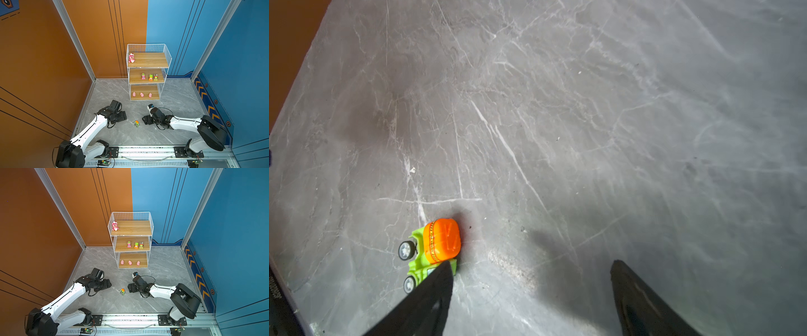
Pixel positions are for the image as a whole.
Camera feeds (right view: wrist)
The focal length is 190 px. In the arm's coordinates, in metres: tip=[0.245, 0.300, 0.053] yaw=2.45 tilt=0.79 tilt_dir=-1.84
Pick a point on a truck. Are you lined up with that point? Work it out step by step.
Truck: at (435, 247)
Spot straight below the gripper: (551, 253)
Offset right in the picture ≈ -0.081 m
Offset up in the picture ≈ 0.003 m
Picture right, in the arm's axes = (cos(yaw), sin(yaw)) = (cos(2.45), sin(2.45)) = (-0.770, 0.638)
Picture up, in the arm's axes = (-sin(yaw), cos(yaw)) = (-0.638, -0.770)
Move = offset right × picture right + offset up × picture up = -0.081 × (-0.770, 0.638) + 0.003 × (-0.638, -0.770) = (0.060, -0.054) m
Goal = tip + move = (0.245, 0.300) + (0.060, -0.054) = (0.305, 0.246) m
Distance to move = √(0.060² + (-0.054)²) = 0.081 m
Lined up (within 0.02 m)? 0.081 ≥ 0.02, so no
